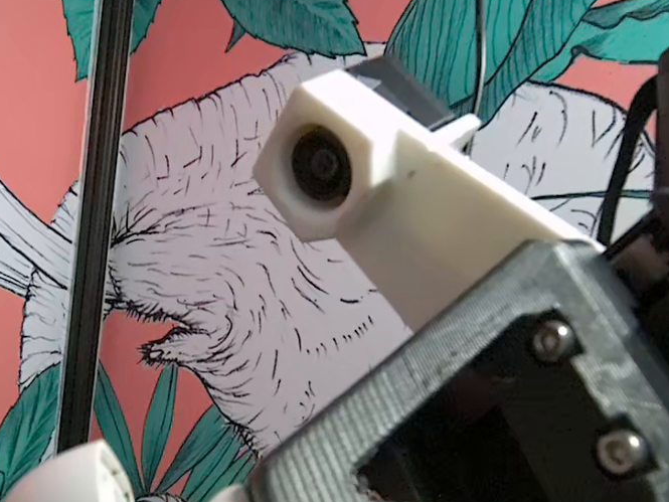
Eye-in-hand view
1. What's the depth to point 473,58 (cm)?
75.1
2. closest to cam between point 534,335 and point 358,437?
point 358,437
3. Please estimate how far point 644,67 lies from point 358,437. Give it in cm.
66.8
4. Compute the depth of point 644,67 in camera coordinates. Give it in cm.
69.9
